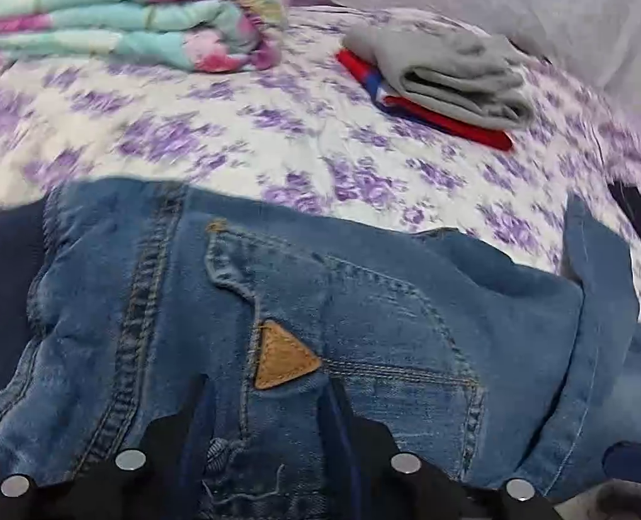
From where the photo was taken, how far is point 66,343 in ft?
0.319

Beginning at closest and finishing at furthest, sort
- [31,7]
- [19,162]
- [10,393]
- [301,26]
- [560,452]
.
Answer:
[10,393]
[560,452]
[19,162]
[31,7]
[301,26]

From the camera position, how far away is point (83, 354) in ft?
0.321

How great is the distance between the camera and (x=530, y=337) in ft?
0.618

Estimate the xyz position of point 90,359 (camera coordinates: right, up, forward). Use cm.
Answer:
(-6.8, -2.9, 9.8)

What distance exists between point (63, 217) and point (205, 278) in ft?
0.205

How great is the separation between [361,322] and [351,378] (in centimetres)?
2.6

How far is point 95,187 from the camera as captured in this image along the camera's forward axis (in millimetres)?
139

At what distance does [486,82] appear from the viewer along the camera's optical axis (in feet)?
1.407

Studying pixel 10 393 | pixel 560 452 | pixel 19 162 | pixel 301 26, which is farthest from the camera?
pixel 301 26

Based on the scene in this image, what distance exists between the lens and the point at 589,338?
0.653 ft

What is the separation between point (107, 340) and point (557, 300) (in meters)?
0.244

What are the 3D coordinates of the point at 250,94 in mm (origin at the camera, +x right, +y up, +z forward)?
(-59, 153, 327)

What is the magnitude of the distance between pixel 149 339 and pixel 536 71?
907mm

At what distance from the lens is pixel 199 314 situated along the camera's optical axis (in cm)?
12.1

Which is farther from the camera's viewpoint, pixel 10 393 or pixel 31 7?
pixel 31 7

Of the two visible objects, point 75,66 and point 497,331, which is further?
point 75,66

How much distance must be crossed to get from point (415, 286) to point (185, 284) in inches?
4.19

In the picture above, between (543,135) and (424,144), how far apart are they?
41.6 centimetres

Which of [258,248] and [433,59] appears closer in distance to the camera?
[258,248]

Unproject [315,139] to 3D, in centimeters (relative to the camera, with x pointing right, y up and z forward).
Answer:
(-0.3, 10.1, 31.4)

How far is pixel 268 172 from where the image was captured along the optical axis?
24.9cm

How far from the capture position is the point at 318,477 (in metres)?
0.099
